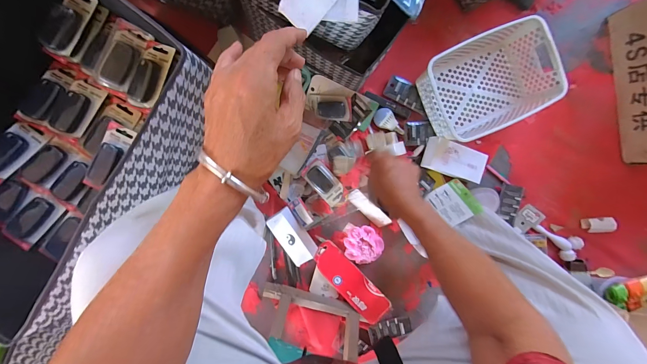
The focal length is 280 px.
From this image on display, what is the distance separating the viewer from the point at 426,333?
0.405 meters

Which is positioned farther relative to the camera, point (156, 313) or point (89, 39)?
point (89, 39)

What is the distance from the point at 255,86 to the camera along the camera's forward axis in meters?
0.182

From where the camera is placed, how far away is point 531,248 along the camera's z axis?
0.452 m

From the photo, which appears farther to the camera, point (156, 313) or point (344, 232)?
point (344, 232)

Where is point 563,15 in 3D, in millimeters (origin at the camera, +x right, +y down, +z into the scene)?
(599, -417, 709)

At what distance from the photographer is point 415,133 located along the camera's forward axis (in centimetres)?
68.1

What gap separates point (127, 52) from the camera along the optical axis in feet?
1.421

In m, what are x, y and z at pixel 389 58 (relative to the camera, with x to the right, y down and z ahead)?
(0.164, -0.306, 0.703)

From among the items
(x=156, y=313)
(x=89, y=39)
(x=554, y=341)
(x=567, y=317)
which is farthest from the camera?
(x=89, y=39)

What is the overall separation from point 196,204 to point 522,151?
2.672ft

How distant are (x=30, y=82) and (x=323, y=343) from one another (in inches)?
30.30

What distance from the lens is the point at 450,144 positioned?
2.157 ft

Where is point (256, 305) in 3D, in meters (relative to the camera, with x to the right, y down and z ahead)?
(-0.169, 0.311, 0.712)

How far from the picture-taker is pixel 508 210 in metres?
0.722

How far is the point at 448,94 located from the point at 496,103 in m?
0.129

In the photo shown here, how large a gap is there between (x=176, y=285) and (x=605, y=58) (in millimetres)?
1031

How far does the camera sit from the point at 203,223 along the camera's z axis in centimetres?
19.5

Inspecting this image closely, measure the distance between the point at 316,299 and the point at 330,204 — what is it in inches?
9.75

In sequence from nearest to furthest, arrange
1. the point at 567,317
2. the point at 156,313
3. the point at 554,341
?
the point at 156,313 → the point at 554,341 → the point at 567,317

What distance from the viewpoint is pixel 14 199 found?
464mm

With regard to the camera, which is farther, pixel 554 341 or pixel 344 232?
pixel 344 232

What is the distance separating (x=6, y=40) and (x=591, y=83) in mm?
1144
